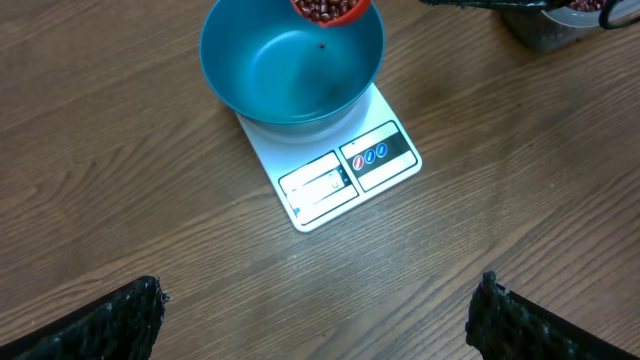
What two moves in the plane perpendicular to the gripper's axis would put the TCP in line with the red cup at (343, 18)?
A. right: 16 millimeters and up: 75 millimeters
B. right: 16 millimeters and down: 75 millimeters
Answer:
A.
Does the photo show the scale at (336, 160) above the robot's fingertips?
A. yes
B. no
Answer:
A.
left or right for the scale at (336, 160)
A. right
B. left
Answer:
A.
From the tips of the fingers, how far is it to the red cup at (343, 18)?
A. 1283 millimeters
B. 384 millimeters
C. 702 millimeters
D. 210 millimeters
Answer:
D.
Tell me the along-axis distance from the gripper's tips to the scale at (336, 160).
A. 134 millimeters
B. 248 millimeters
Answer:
B.
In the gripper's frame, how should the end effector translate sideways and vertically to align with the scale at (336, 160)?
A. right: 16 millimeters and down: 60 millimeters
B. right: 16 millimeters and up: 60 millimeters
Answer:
A.
